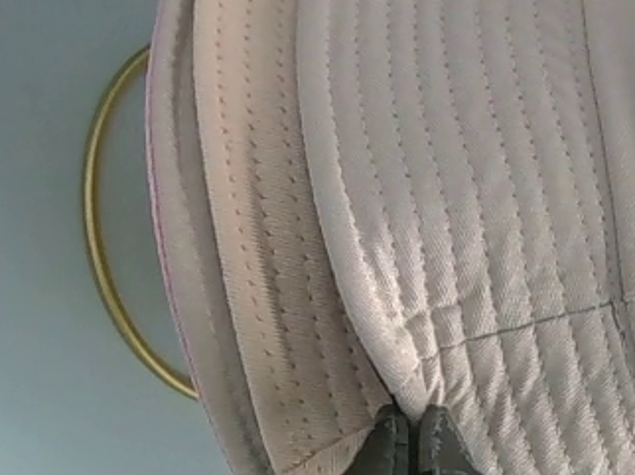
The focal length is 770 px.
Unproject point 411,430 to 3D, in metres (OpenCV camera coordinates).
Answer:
(0.016, 0.032, 0.127)

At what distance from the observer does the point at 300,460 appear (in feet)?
0.477

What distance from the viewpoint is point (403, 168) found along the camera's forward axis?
0.477ft

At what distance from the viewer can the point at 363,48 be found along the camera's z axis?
0.154m

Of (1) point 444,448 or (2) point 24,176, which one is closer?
(1) point 444,448

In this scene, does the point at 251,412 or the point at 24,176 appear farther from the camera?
the point at 24,176

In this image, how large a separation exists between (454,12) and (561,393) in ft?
0.254

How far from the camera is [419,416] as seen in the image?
0.133 meters

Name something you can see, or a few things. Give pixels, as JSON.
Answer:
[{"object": "gold wire ring", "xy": [97, 249]}]

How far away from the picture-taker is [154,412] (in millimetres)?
272

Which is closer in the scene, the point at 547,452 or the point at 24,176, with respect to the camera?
the point at 547,452

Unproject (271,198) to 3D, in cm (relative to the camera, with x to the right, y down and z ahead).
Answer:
(-0.8, -0.7, 14.9)

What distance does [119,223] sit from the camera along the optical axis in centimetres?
26.7

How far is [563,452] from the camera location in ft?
0.461

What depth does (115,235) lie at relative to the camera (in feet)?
0.869

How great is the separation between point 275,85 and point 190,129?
0.71 inches

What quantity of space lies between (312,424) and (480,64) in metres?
0.077

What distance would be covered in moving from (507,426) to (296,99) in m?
0.074
